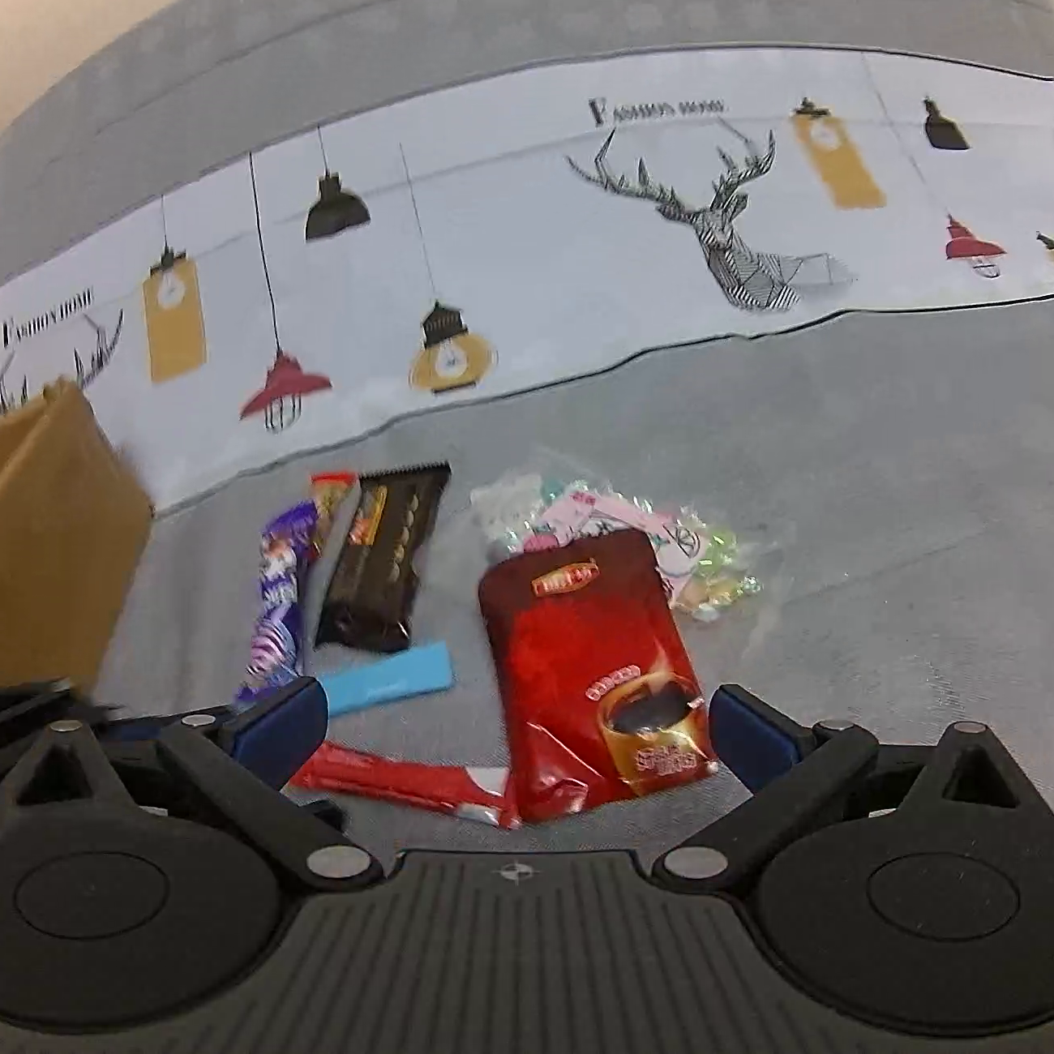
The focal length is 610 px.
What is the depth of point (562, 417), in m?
0.364
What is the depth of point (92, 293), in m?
0.439
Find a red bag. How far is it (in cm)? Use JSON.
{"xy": [606, 718], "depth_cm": 21.5}
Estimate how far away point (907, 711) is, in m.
0.196
